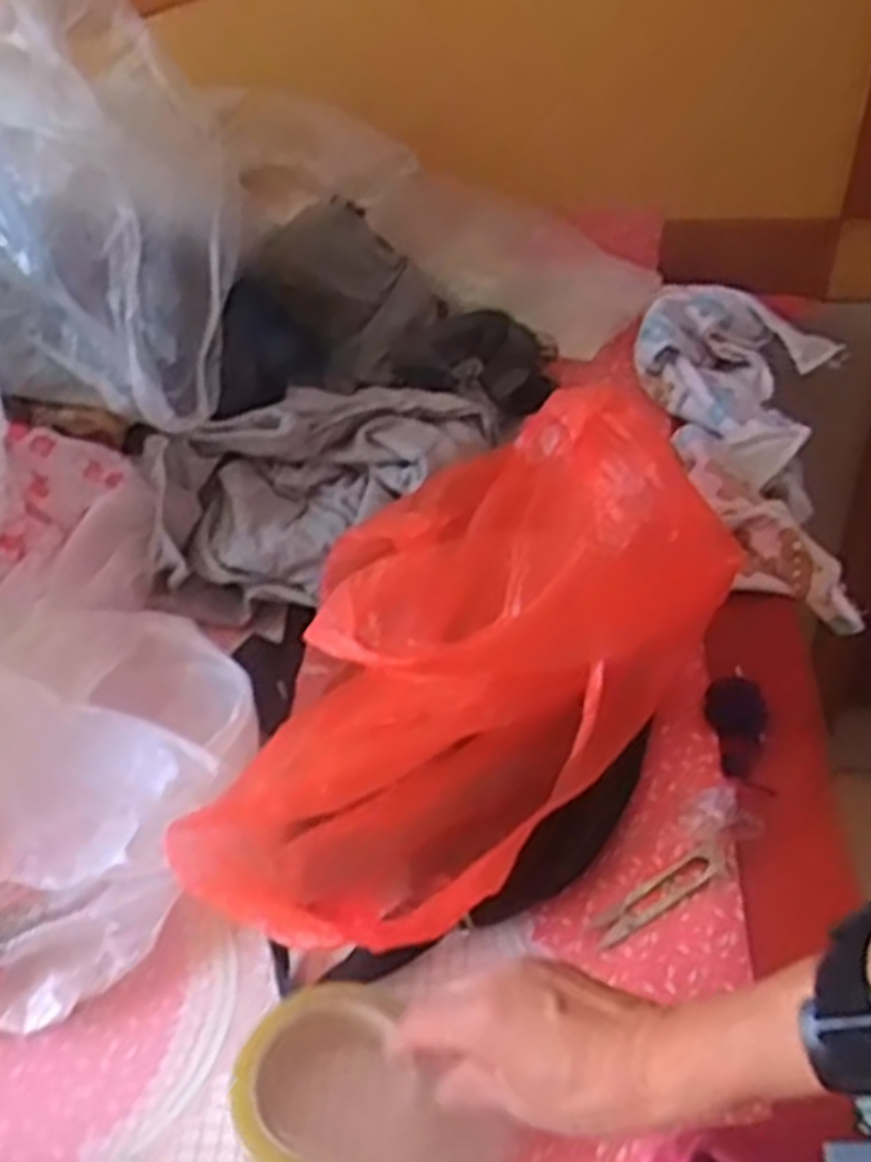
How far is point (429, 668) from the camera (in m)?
0.60
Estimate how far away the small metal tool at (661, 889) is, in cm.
64.0
